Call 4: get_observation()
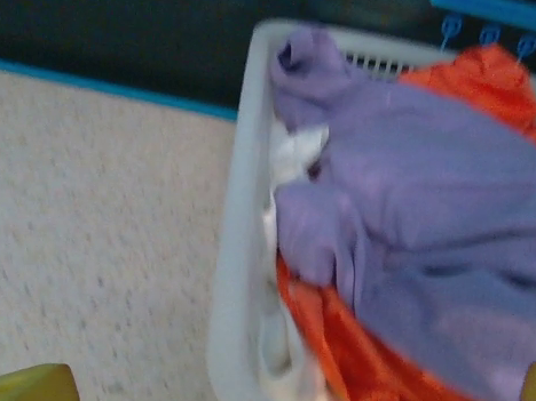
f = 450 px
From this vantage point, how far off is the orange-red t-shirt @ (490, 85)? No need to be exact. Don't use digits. thirty-six centimetres
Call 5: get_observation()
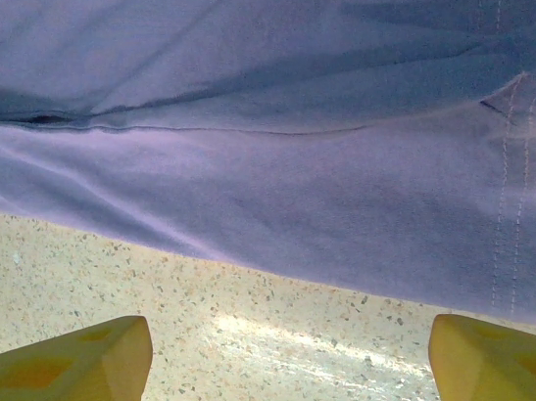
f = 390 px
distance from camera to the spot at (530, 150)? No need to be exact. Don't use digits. fourteen centimetres
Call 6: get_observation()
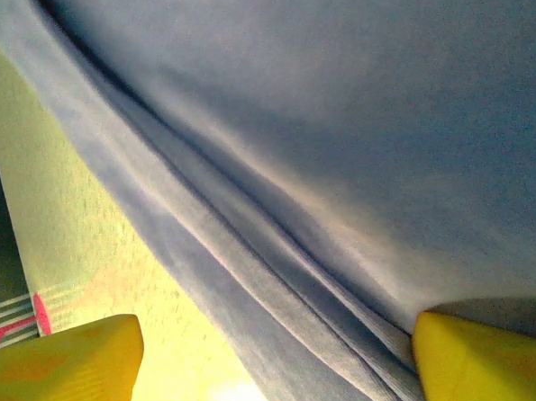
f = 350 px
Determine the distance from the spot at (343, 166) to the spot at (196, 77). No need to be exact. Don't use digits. seven centimetres
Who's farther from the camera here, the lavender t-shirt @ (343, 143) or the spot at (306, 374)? the spot at (306, 374)
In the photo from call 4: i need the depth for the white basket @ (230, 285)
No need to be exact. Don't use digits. eighteen centimetres
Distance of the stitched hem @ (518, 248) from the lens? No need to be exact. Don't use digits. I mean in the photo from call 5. fifteen centimetres
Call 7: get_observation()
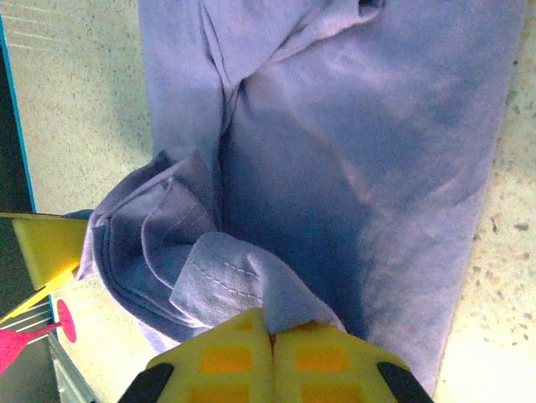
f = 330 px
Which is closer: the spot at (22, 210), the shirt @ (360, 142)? the shirt @ (360, 142)
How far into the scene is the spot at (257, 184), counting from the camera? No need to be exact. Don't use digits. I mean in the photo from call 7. seventeen centimetres
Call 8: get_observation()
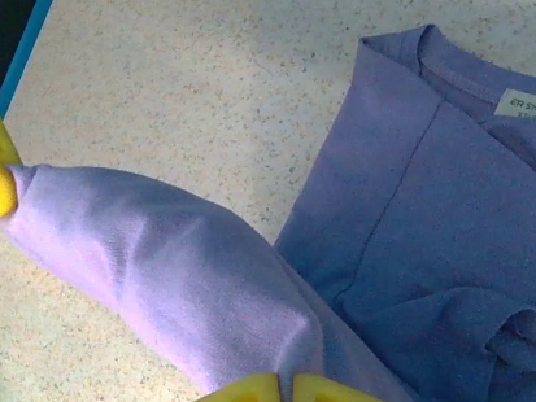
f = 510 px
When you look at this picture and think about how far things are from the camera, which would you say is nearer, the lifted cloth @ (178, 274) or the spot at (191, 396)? the lifted cloth @ (178, 274)
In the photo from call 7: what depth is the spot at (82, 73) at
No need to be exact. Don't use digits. thirty centimetres
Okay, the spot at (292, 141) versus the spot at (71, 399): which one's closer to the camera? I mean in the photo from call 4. the spot at (71, 399)
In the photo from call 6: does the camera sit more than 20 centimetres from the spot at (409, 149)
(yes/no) no
